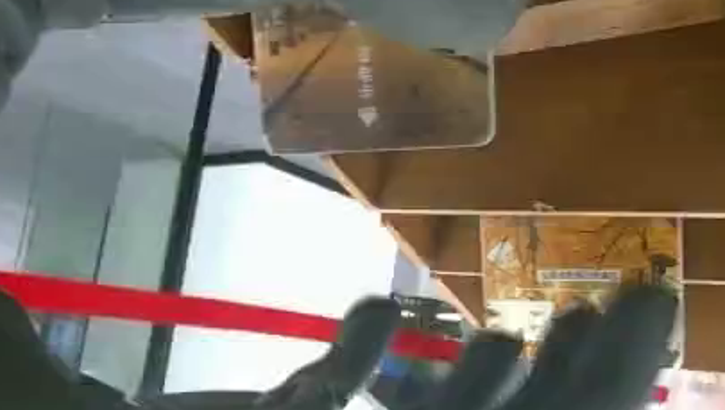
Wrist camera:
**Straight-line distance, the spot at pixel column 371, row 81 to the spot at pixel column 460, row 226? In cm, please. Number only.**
7.5

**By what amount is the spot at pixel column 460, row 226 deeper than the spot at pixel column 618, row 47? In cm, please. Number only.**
4.5

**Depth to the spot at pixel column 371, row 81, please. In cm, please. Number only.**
14.7

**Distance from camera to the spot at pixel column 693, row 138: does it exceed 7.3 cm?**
yes

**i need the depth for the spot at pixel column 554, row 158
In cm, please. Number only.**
16.9

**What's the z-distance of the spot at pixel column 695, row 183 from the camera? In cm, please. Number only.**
14.7

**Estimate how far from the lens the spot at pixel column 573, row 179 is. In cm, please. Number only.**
16.4

